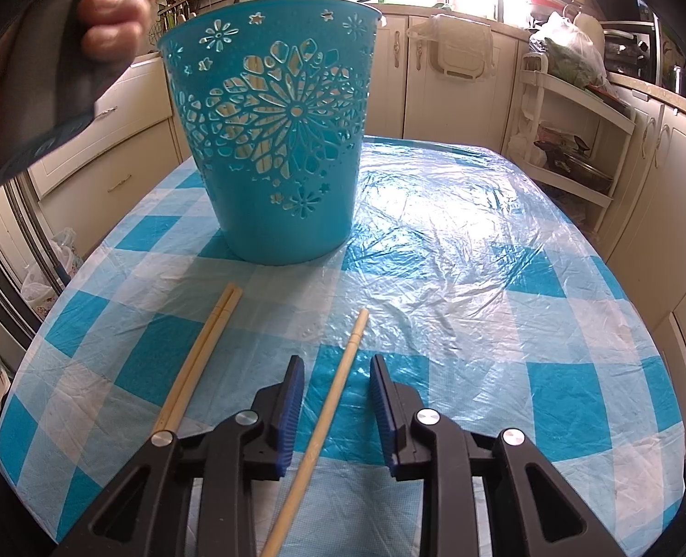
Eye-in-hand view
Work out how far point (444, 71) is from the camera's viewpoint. about 64.0 centimetres
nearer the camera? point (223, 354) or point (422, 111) point (223, 354)
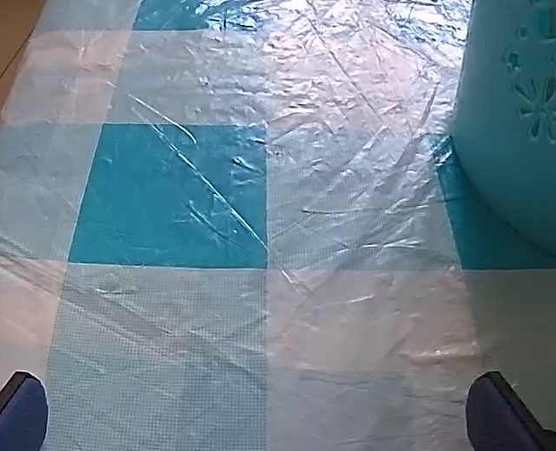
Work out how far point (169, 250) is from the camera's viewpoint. about 14.4 centimetres
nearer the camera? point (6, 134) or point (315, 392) point (315, 392)
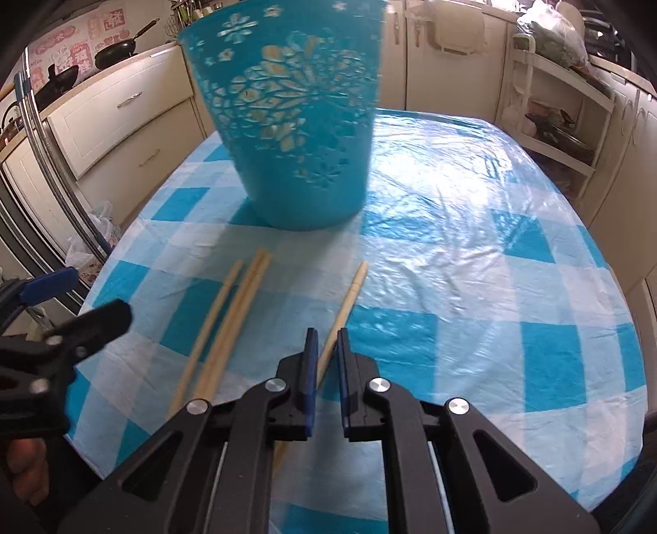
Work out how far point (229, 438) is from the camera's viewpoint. about 5.2 centimetres
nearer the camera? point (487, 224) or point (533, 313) point (533, 313)
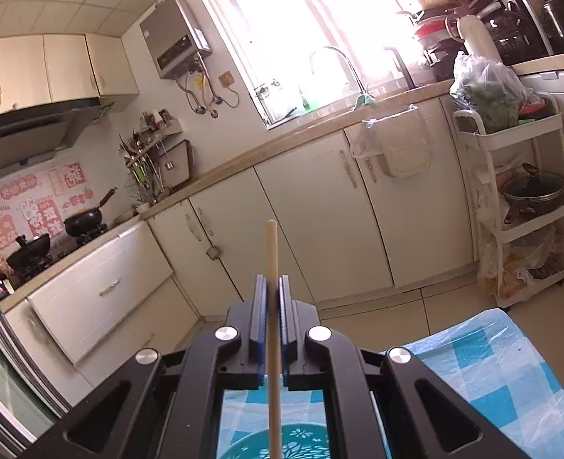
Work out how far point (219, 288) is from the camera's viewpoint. about 127.4 centimetres
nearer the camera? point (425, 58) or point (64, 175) point (425, 58)
